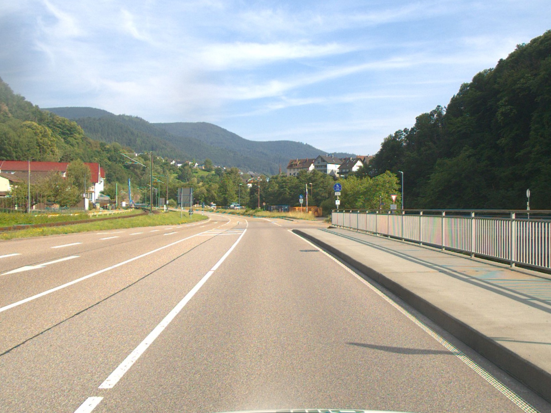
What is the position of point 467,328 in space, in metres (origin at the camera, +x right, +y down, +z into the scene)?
(2.23, 1.35, 6.43)

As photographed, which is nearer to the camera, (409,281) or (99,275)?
(409,281)

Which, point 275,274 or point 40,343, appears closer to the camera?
point 40,343

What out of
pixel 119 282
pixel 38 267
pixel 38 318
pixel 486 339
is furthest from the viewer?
pixel 38 267

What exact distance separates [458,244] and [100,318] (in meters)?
11.0

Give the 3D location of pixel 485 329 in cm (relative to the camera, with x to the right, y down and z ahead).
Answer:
(231, 129, 606)

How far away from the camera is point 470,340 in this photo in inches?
245

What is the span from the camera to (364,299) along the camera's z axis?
9.22 m

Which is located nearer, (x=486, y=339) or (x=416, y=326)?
(x=486, y=339)

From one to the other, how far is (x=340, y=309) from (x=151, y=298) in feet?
10.2

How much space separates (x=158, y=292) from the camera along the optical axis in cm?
1000

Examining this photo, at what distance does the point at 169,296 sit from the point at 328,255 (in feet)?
30.1

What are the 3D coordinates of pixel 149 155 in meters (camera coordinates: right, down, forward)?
(-14.95, -5.80, 66.48)

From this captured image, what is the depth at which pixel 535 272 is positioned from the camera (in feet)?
35.2

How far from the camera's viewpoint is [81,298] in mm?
9237

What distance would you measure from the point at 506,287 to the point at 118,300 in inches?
249

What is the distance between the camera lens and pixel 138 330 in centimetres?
681

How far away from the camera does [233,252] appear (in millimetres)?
19298

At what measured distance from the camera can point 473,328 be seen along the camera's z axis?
627 centimetres

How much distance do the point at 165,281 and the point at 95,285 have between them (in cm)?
141

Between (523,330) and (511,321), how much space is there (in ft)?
1.56

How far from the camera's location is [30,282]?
36.3 feet

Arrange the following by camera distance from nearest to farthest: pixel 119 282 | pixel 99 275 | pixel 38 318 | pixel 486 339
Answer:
pixel 486 339 → pixel 38 318 → pixel 119 282 → pixel 99 275
